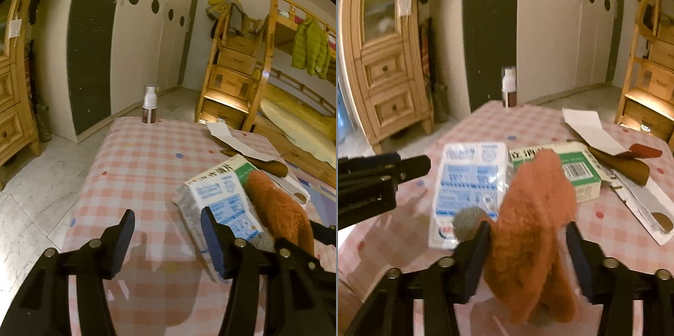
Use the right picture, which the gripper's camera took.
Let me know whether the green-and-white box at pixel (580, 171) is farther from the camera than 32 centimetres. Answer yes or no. No
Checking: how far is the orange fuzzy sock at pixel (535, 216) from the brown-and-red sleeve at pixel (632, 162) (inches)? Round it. 7 inches
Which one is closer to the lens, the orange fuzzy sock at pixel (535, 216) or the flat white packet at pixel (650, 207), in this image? The orange fuzzy sock
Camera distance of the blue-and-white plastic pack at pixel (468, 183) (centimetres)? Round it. 17 centimetres
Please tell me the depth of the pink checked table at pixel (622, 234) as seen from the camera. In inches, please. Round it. 6 inches
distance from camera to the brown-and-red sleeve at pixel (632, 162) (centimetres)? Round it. 21 centimetres
